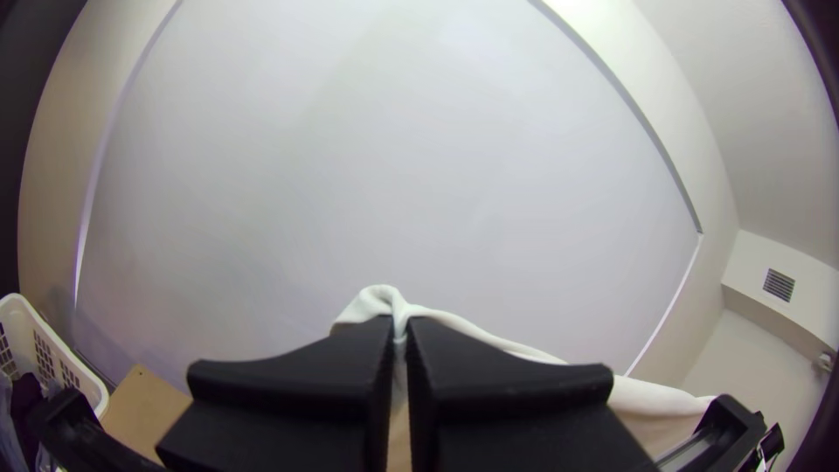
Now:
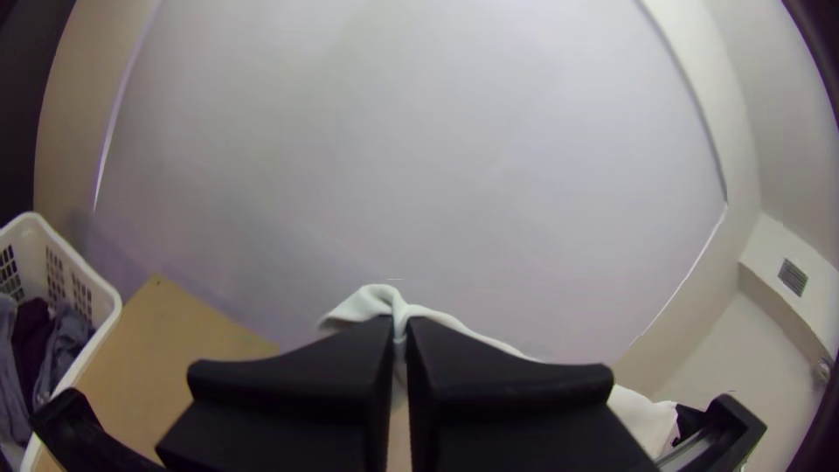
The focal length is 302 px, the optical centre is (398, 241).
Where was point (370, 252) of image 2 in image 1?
hidden
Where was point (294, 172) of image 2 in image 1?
[259, 271]
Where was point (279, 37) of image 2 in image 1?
[234, 132]
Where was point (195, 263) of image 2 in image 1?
[175, 350]
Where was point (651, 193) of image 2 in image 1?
[627, 248]
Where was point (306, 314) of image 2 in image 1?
hidden
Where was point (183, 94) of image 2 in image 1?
[151, 187]
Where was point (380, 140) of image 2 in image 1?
[339, 238]
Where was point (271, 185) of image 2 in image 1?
[239, 283]
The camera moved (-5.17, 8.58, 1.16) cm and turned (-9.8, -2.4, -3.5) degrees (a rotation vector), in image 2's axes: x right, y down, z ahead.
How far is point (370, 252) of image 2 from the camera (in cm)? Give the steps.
Match in image 1: hidden, so can't triangulate
Depth by eye ≈ 65.6 cm
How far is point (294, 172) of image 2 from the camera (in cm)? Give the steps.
Match in image 1: (259, 271)
Lens distortion: too large to triangulate
Depth by eye ≈ 57.8 cm
